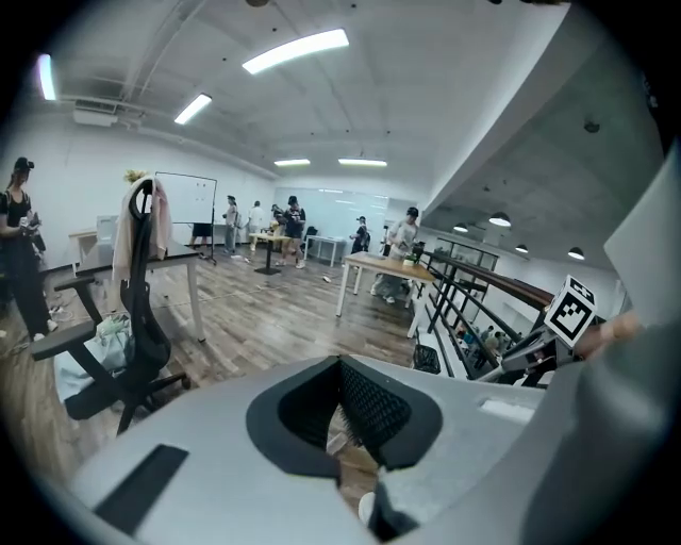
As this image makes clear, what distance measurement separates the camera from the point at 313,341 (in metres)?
1.466

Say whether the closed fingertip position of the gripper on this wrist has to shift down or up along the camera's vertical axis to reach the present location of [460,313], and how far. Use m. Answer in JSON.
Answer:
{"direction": "down", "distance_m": 0.279}

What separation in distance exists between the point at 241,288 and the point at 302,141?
4847 millimetres

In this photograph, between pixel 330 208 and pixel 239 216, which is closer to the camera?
pixel 239 216

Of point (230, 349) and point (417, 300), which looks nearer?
point (230, 349)

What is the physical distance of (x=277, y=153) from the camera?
4.841 metres

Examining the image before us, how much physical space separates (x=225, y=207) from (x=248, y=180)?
4.426 ft

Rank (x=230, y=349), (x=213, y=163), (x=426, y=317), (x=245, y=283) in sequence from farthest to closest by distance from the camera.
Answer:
(x=213, y=163), (x=245, y=283), (x=426, y=317), (x=230, y=349)

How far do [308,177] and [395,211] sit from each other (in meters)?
3.282

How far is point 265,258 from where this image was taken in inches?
164.14

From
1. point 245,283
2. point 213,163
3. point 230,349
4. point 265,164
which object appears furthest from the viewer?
point 265,164

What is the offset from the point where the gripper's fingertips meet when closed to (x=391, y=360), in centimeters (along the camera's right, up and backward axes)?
(48.6, -76.1, -125.9)

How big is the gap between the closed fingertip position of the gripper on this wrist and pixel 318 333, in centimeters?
160.6

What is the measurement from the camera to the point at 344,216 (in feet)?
16.726

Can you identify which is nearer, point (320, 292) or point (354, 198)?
point (320, 292)

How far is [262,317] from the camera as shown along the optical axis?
1650mm

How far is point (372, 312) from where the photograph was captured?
7.487 feet

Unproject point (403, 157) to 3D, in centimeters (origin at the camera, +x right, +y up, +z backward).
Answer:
(192.5, 346.4, -394.1)

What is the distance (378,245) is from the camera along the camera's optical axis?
4.945 m

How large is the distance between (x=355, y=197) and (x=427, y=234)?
12.452ft

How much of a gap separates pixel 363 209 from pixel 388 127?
95.58 inches

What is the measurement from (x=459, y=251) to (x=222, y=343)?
8431 millimetres

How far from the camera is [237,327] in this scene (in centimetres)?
139.4

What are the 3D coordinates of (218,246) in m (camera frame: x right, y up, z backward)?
(-3.816, 0.882, -4.394)

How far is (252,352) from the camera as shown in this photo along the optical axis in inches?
45.22

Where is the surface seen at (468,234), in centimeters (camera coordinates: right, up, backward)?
(531.1, 161.0, -542.1)

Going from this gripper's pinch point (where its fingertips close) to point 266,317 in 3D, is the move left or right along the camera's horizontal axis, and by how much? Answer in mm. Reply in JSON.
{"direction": "left", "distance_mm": 807}
